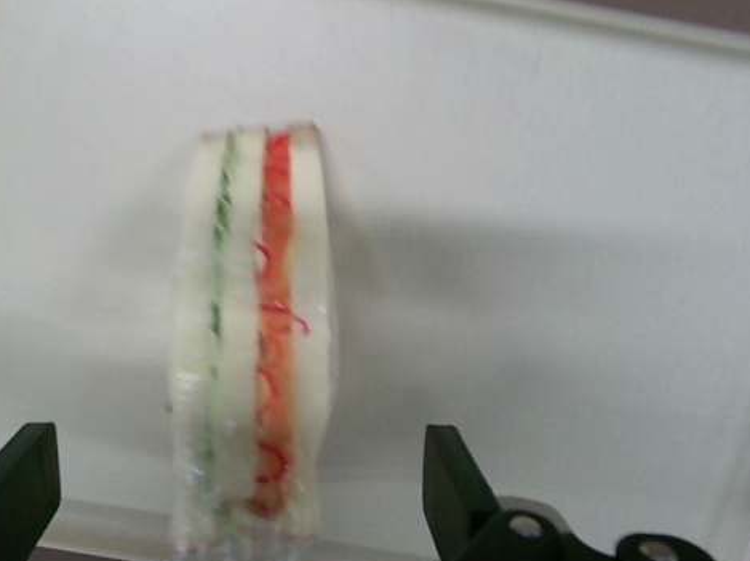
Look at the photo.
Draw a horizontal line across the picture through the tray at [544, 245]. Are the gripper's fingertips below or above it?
below
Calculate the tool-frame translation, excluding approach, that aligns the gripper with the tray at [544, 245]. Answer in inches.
right by 4.6 in; up by 1.3 in
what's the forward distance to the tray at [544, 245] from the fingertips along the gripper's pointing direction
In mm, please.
roughly 101 mm
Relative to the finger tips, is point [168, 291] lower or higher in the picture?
higher
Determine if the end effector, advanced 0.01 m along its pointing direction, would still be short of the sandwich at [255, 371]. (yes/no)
yes
